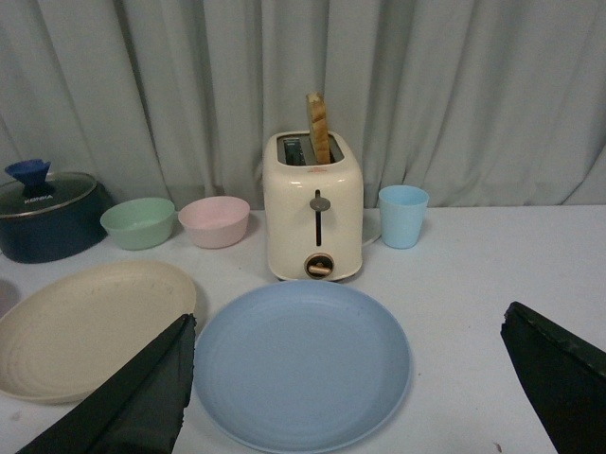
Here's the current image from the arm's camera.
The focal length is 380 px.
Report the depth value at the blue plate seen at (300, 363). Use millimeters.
Approximately 406 millimeters.
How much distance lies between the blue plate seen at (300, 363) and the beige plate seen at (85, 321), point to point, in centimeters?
Approximately 28.2 centimeters.
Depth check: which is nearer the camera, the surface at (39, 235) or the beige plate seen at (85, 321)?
The beige plate seen at (85, 321).
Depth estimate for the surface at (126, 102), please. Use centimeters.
Approximately 60.3 centimeters.
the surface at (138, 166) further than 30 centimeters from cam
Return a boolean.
True
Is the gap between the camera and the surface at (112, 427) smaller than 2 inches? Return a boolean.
False
